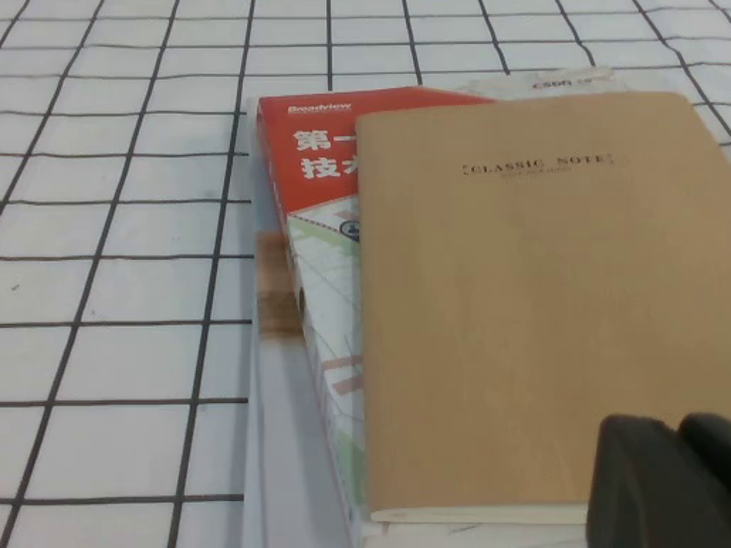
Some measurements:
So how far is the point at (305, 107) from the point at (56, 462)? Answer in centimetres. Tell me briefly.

About 20.1 cm apart.

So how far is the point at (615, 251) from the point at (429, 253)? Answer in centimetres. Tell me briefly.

About 6.2 cm apart.

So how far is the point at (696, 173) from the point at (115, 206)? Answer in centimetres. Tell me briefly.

About 23.7 cm apart.

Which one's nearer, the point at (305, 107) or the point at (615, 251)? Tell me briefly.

Closer: the point at (615, 251)

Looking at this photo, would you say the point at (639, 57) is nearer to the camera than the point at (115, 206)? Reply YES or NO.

NO

